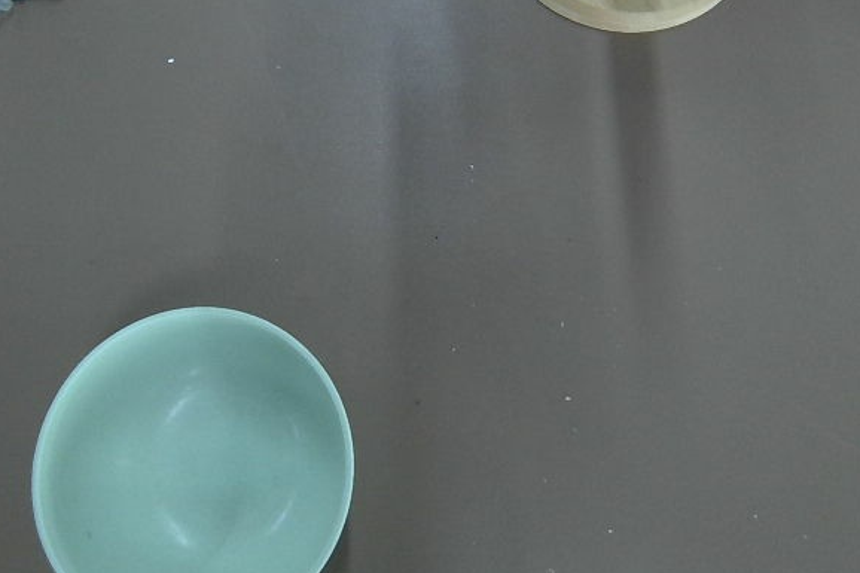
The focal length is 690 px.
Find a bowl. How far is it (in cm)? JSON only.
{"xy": [192, 463], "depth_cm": 33.7}
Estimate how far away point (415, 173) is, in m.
0.375
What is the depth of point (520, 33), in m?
0.393
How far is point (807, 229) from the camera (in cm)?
36.1
